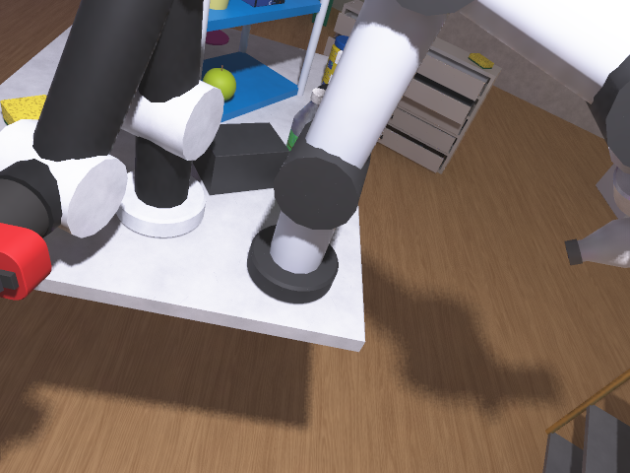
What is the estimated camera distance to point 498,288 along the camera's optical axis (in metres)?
2.127

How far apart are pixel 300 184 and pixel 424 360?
1.361 m

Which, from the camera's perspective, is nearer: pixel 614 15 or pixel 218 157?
pixel 614 15

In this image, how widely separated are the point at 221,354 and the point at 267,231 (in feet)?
3.081

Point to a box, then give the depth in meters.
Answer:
[241, 159], 0.741 meters

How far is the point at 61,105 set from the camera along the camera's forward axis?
1.531 ft

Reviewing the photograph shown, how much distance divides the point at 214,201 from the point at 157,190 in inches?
5.00

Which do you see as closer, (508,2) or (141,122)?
(508,2)

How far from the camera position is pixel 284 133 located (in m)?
0.963

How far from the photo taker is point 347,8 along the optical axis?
8.181ft

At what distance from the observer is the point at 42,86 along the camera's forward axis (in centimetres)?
85.3

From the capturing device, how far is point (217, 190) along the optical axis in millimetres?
764

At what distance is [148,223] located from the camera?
647 millimetres

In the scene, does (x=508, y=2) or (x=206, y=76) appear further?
(x=206, y=76)

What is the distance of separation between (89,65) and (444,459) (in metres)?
1.465

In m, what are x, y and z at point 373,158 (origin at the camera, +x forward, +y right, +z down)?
(2.640, 0.329, -0.439)

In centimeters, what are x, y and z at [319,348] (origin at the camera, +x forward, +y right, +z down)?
(163.3, 1.5, 38.8)

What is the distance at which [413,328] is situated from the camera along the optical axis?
1.816m
